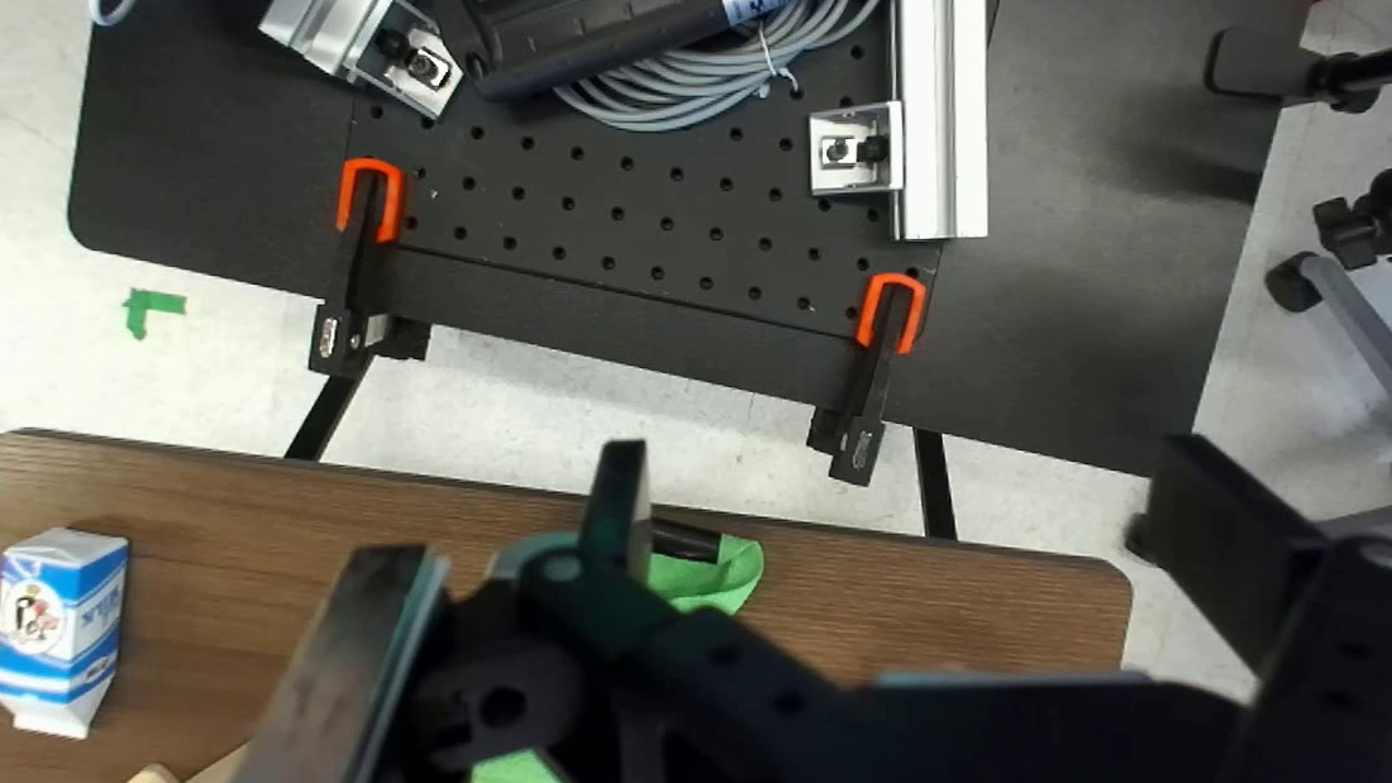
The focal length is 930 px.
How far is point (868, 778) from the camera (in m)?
0.072
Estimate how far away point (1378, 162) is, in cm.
120.6
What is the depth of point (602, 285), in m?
0.474
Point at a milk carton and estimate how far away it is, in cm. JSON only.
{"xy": [61, 630], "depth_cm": 45.6}
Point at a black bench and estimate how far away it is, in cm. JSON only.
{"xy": [1101, 204], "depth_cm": 47.9}
